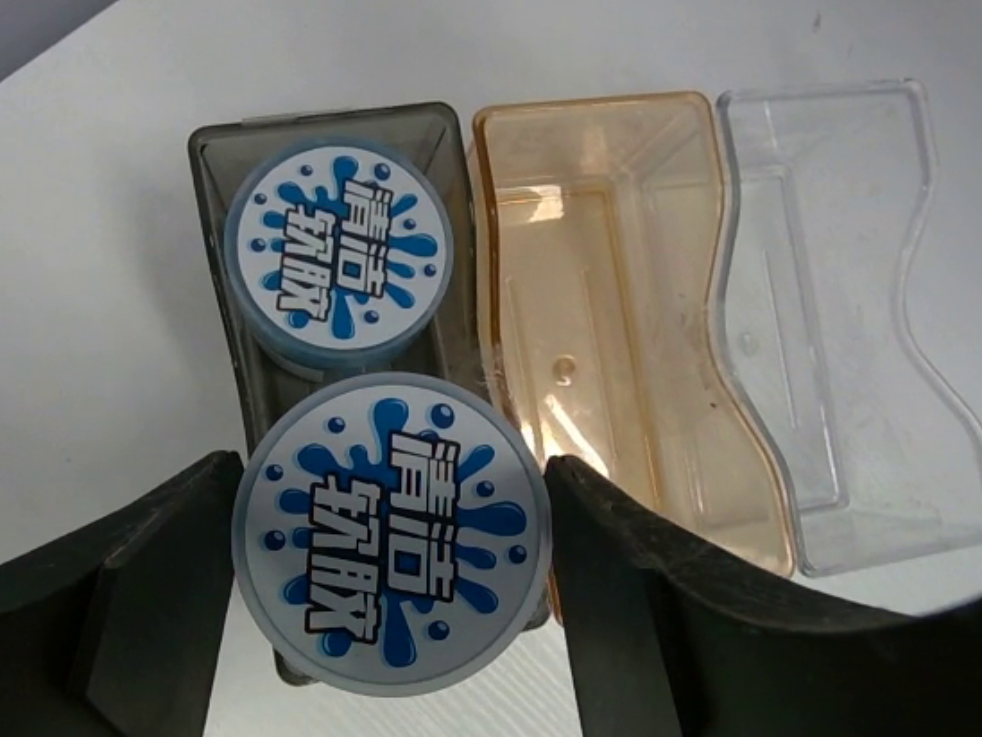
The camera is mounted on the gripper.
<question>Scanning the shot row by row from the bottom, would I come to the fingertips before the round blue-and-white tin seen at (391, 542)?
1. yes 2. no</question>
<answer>2</answer>
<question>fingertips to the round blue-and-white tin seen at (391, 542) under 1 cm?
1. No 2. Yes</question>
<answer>1</answer>
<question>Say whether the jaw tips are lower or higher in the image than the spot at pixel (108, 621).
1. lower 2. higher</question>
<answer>2</answer>
